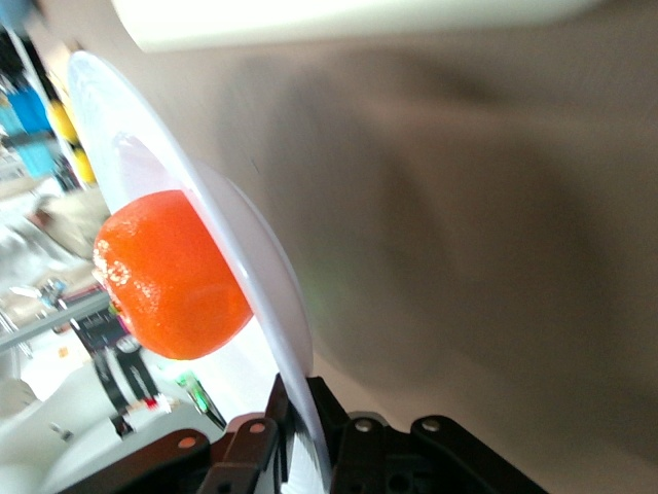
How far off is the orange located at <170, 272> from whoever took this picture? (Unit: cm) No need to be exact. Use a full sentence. From where the picture was taken, the orange located at <170, 272> is about 15 cm away.
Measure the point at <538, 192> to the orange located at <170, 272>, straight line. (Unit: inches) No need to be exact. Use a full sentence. A string stretched from the point at <538, 192> to the orange located at <170, 272> would measure 5 in.
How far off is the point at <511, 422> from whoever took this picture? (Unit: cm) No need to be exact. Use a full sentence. The camera sees the point at <511, 422> at a depth of 18 cm.
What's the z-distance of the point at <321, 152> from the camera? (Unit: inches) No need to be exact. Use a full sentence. The camera is separated from the point at <321, 152> by 8 in.
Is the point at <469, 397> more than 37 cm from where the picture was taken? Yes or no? no
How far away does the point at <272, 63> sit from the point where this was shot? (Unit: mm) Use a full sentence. From the viewpoint of this photo, the point at <272, 63> is 210 mm away.
